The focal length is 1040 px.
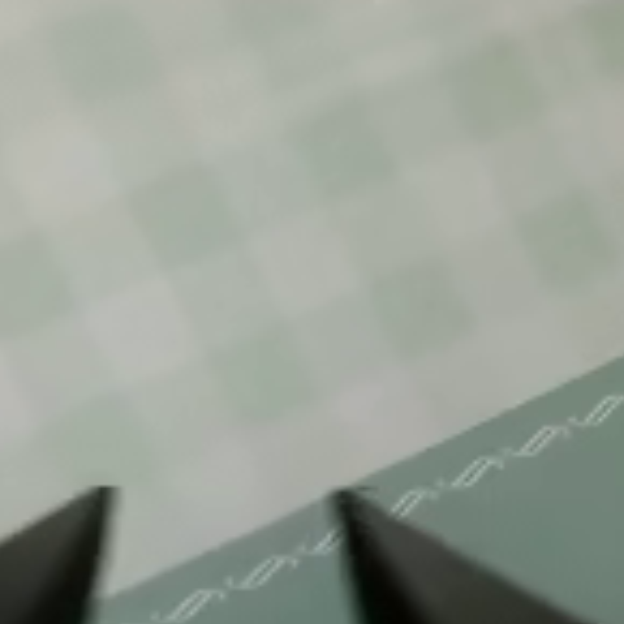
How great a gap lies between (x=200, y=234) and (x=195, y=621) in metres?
0.166

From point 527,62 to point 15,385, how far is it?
275 mm

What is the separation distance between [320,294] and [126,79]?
124mm

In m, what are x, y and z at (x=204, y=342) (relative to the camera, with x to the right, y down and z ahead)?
(-0.046, 0.013, 0.441)

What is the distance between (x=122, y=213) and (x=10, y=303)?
0.061 meters

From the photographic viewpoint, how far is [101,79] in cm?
44.0

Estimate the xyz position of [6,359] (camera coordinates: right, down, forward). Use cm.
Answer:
(-12.6, 1.9, 42.0)

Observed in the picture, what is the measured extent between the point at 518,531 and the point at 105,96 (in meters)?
0.264

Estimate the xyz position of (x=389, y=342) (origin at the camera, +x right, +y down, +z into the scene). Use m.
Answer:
(0.034, 0.013, 0.462)

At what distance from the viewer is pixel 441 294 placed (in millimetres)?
470

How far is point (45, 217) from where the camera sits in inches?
16.89

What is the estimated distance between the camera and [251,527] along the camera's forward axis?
440 mm

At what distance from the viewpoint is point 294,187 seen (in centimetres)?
45.8

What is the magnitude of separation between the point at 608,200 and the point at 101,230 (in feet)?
0.774

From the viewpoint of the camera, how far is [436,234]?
0.473m

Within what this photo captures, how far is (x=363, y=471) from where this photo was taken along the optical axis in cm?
45.4

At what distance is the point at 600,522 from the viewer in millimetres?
479

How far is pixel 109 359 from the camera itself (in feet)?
1.413
